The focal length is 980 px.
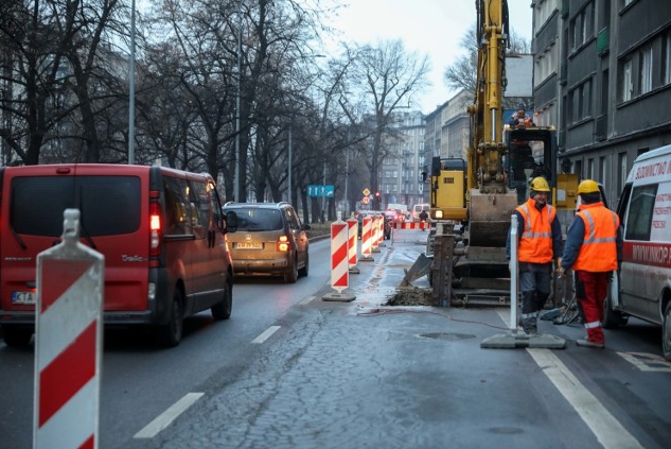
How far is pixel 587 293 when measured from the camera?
1074cm

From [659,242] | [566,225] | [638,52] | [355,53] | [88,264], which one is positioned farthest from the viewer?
[355,53]

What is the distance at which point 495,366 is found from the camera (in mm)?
9321

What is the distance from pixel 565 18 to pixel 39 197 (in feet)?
136

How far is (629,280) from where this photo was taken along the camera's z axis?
37.6 feet

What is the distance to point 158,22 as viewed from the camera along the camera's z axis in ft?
118

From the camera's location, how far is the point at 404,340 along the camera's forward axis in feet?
37.0

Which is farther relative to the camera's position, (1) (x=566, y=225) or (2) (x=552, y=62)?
(2) (x=552, y=62)

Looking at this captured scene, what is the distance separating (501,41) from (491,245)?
3.96 meters

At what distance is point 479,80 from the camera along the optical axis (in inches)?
760

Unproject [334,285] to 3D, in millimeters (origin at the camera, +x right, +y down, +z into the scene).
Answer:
(-18, 1016, 16484)

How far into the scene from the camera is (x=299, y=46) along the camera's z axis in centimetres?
3775

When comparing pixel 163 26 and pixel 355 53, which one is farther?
pixel 355 53

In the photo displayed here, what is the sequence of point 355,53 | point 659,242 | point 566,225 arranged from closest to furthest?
point 659,242 < point 566,225 < point 355,53

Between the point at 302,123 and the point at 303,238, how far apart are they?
2220 centimetres

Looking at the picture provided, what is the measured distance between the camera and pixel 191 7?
121 feet

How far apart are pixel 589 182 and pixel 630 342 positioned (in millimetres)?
1991

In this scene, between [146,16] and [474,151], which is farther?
[146,16]

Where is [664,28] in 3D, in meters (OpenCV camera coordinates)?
(9.66, -5.77, 28.83)

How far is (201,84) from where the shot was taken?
113 feet

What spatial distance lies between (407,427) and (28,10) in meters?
14.8

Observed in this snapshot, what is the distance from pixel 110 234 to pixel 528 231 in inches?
179

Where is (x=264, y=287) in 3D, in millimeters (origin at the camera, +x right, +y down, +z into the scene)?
(-1412, 1243, 19484)
